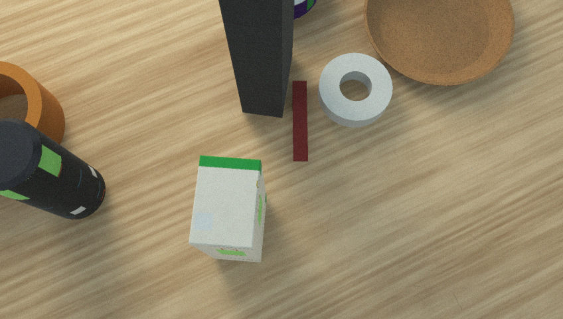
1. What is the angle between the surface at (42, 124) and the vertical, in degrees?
about 0 deg
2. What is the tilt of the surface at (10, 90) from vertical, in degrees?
about 0 deg
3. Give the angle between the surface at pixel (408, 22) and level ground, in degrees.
about 0 deg
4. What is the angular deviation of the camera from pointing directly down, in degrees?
about 16 deg
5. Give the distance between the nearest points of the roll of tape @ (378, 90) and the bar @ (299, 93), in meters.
about 0.011 m
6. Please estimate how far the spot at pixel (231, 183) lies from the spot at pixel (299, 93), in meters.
about 0.182 m
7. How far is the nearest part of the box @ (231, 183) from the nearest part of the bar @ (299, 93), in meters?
about 0.043 m
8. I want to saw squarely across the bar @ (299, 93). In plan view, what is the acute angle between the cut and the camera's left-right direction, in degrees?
about 0 deg
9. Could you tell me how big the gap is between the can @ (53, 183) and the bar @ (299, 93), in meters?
about 0.180 m
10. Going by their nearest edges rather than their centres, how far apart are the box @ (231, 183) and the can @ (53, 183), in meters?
about 0.110 m
